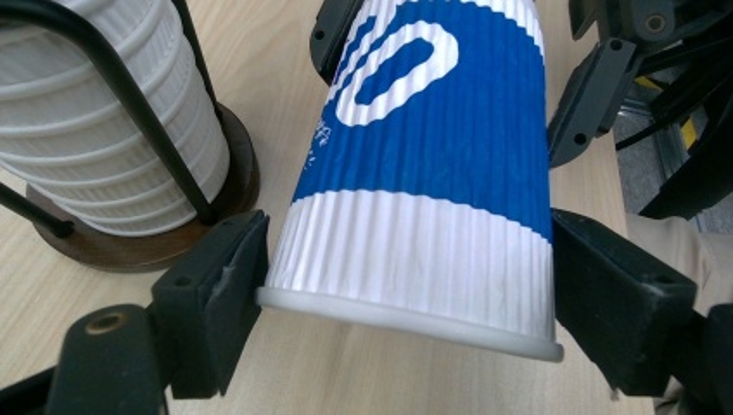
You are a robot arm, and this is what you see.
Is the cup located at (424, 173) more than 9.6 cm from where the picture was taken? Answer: No
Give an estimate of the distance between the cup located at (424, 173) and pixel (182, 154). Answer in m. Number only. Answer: 0.12
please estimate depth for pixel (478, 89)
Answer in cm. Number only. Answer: 8
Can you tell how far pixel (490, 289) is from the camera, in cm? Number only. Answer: 6
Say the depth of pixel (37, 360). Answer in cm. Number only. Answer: 16
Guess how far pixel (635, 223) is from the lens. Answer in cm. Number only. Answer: 30
